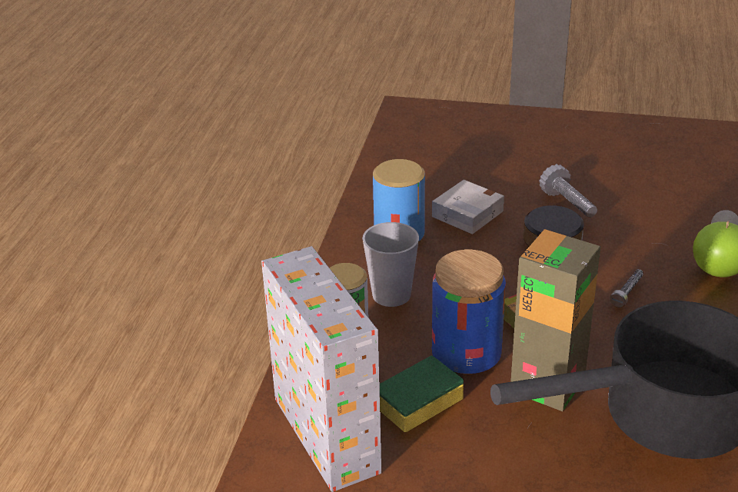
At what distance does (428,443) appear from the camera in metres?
1.238

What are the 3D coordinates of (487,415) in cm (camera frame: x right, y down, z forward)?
(14.0, 20.1, 127.3)

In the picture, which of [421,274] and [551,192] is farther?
[551,192]

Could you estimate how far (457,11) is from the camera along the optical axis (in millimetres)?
4067

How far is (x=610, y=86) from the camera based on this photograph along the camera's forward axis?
11.554 ft

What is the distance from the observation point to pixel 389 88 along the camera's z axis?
11.651 feet

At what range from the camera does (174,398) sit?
2.344 meters

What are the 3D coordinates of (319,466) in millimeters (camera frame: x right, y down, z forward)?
(-55, 245, 1198)

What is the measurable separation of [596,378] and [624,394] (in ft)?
0.215

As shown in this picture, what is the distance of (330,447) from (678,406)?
37.9cm

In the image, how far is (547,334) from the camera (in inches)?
48.24

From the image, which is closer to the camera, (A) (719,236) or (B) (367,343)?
(B) (367,343)

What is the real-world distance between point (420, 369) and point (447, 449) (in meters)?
0.110

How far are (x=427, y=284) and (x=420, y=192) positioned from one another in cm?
13.3

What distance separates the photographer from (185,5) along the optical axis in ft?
13.699

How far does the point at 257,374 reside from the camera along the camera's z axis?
2.401m
